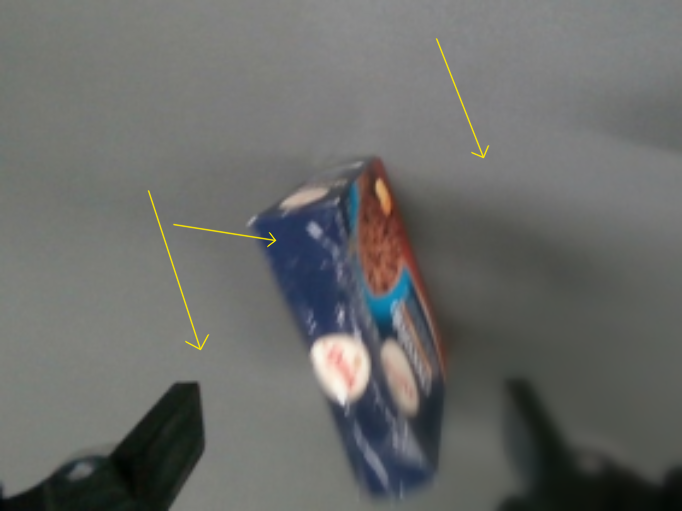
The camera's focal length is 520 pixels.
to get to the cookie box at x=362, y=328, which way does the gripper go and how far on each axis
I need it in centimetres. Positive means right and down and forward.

[+0.5, -1.7, +0.2]

